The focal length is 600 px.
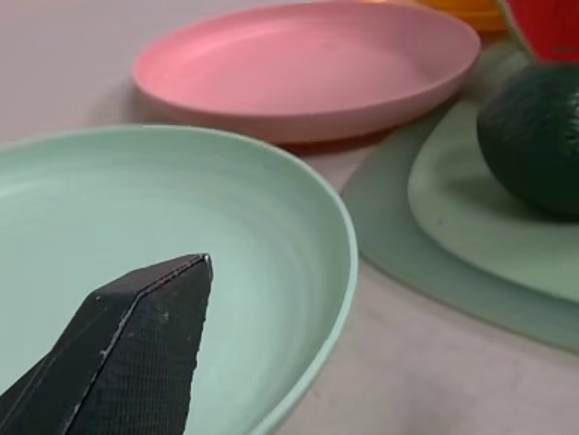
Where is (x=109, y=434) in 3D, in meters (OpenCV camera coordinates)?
(-0.020, 0.024, 0.067)

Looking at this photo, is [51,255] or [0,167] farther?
[0,167]

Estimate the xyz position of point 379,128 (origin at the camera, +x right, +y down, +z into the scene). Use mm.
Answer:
(45, -44, 290)

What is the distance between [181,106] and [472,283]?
17.0 centimetres

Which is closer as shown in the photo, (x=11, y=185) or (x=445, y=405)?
(x=445, y=405)

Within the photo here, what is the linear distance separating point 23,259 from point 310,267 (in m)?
0.11

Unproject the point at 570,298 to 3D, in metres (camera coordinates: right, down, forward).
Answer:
(0.091, 0.027, 0.184)

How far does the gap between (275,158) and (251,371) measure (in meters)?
0.10

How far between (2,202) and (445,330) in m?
0.20

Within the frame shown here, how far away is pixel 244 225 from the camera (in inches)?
9.29

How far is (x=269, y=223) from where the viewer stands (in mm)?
231

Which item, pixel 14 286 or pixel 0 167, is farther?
pixel 0 167

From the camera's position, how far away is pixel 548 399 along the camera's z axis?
0.16 metres

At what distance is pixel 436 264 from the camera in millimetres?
209

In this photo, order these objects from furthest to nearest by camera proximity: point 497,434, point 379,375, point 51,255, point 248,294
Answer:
point 51,255 → point 248,294 → point 379,375 → point 497,434

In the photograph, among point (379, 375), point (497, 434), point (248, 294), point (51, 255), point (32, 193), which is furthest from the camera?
point (32, 193)

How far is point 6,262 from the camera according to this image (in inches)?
9.36

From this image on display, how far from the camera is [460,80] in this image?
305 millimetres

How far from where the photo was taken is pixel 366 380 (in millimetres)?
172

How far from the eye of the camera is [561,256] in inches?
7.84

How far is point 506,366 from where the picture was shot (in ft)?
0.56
